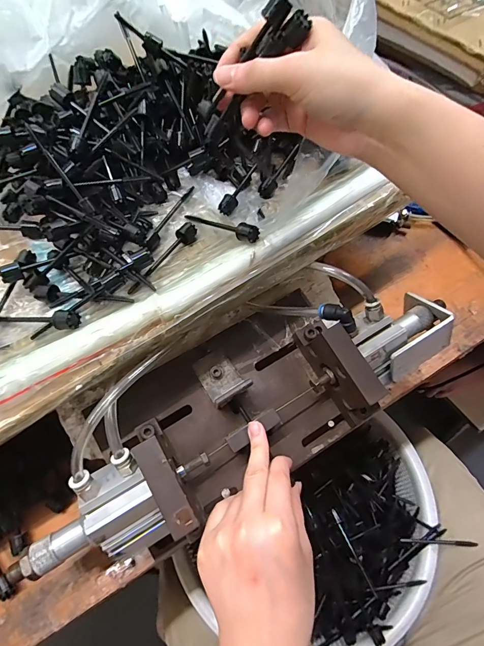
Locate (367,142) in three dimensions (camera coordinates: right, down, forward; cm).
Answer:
(8.2, -11.8, 23.5)

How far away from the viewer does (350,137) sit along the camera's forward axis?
0.24m

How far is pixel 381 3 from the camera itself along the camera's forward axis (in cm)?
58.5

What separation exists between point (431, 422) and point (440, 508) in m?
0.51

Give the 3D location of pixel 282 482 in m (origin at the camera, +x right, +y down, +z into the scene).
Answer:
(0.030, 0.115, 0.258)

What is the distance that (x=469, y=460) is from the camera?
40.26 inches

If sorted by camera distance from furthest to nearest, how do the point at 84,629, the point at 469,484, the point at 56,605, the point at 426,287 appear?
the point at 84,629 → the point at 469,484 → the point at 426,287 → the point at 56,605

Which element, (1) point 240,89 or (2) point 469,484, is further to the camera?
(2) point 469,484

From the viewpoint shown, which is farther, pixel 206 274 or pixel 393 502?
pixel 393 502

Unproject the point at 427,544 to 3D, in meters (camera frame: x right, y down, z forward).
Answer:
(0.235, 0.280, 0.454)

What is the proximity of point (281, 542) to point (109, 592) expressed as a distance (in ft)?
0.63

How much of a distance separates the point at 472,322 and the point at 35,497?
0.51m

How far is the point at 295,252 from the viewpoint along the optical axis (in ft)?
1.02

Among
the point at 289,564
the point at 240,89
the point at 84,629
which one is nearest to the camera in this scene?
the point at 289,564

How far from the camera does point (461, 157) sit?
21.2 cm

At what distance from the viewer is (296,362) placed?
0.36 metres

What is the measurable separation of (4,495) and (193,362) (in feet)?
0.69

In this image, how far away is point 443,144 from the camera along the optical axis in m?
0.21

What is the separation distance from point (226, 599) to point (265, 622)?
0.085ft

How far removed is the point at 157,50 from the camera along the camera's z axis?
33.7 cm

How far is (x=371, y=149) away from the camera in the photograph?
237 mm

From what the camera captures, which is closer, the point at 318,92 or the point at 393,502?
the point at 318,92

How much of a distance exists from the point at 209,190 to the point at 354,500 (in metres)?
0.41
